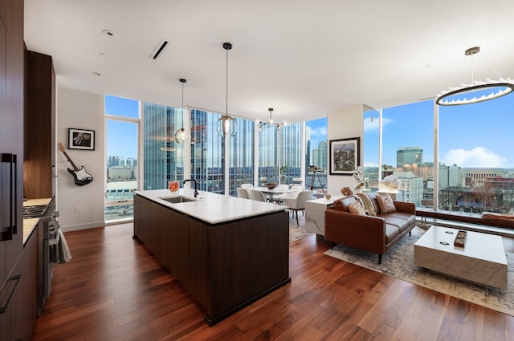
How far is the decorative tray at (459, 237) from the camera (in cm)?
293.8
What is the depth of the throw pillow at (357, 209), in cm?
343.4
